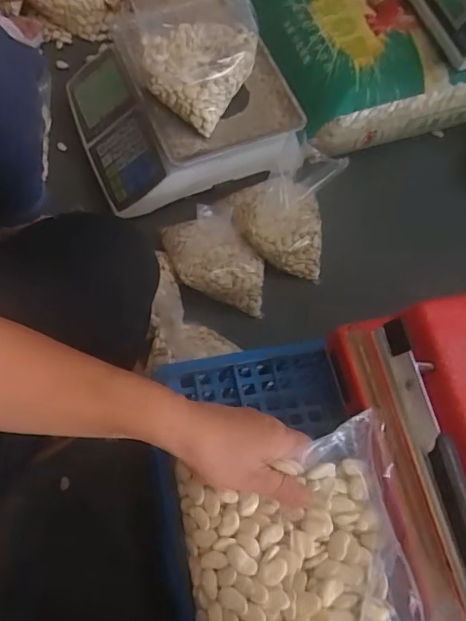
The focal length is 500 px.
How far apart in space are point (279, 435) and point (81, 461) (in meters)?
0.447

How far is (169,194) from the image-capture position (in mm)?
881

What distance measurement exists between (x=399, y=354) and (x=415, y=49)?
0.718 meters

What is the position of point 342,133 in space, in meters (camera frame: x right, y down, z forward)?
(0.162, -0.283, 0.929)

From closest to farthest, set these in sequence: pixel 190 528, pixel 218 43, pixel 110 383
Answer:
pixel 110 383 → pixel 190 528 → pixel 218 43

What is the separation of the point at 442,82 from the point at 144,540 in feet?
2.935

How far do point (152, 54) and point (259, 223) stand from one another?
30.9cm

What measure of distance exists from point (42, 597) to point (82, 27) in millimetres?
1063

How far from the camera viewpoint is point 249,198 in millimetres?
887

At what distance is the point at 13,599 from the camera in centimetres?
61.2

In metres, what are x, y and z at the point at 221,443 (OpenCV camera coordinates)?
(-0.013, 0.098, 0.346)

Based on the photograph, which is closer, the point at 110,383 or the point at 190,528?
the point at 110,383

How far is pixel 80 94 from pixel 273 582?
91.4cm

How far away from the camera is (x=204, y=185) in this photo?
89.1 centimetres

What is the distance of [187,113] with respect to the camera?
0.847 meters

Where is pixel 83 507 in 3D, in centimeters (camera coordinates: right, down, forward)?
(-23.2, 30.3, 68.7)

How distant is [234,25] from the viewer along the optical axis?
0.858 m

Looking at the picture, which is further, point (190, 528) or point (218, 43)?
point (218, 43)

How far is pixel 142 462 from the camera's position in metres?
0.712

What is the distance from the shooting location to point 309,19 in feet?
3.166

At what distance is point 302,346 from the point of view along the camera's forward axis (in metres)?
0.525

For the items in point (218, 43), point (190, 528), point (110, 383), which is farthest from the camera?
point (218, 43)
